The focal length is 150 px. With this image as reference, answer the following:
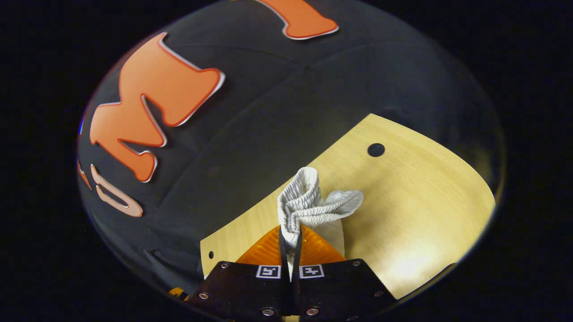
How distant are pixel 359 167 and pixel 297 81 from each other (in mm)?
316

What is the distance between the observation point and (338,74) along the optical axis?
301mm

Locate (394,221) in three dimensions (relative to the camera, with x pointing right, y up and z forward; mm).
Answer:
(231, -140, 224)

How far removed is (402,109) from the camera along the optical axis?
0.428 m

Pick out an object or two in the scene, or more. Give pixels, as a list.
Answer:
- elastic waistband [309, 205]
- table [425, 197]

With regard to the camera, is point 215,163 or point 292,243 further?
point 215,163

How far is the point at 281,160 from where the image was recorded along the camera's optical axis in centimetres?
43.3

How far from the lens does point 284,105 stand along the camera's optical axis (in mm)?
320

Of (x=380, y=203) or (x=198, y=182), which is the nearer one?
(x=380, y=203)

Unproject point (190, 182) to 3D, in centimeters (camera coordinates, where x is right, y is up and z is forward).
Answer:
(-29.5, -6.2, 35.8)

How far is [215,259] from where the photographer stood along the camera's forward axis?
43.3 cm

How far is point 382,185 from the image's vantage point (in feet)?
0.987

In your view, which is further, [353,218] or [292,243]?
[353,218]

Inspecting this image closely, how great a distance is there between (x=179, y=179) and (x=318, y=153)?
1.509ft

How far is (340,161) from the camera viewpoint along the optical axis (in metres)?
0.441

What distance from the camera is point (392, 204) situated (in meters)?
0.253

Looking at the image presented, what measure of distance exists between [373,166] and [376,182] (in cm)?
5.9

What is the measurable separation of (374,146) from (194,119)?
0.507 m
